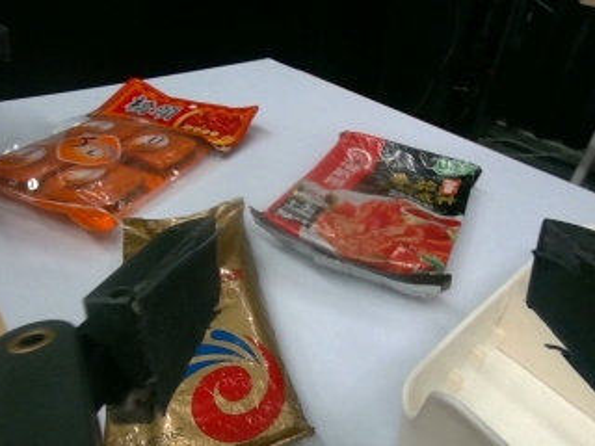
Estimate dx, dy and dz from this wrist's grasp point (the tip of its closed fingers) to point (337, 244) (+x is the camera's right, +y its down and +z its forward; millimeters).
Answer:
(10, 7, 172)

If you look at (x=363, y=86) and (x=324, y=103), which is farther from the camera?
(x=363, y=86)

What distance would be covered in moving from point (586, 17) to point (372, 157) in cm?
196.8

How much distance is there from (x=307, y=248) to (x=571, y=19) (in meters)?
2.142

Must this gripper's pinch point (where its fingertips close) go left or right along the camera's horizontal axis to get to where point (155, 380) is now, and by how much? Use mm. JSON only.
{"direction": "left", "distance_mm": 43}

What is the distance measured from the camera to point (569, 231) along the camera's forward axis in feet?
0.262

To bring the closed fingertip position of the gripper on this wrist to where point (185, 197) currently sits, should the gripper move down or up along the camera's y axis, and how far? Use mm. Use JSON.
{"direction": "up", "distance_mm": 31}

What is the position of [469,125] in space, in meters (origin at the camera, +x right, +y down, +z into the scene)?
(0.778, -0.441, 1.756)

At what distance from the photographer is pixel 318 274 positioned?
0.303 metres

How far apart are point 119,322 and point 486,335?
8.95 inches

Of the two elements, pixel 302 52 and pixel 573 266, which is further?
pixel 302 52

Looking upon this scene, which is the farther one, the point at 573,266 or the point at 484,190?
the point at 484,190

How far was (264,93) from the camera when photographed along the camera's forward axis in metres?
0.594

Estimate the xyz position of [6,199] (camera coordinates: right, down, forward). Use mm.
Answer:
(-242, -19, 359)

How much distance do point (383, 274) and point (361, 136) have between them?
0.201 m

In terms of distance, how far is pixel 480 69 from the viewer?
171.0 centimetres

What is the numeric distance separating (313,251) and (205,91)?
1.293ft

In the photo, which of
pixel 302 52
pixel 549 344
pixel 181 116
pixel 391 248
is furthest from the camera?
pixel 302 52

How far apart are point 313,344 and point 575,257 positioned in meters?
0.195

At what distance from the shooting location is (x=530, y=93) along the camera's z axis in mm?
1987

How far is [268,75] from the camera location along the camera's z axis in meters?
0.661

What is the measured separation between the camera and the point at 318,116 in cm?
54.1

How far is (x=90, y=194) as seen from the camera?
33.4 centimetres

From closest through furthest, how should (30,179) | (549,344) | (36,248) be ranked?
(549,344) < (36,248) < (30,179)

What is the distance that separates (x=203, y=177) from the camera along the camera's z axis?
0.403 meters

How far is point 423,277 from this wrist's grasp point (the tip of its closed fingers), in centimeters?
16.3

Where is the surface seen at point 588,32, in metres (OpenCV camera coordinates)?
(1.324, -0.869, 1.712)
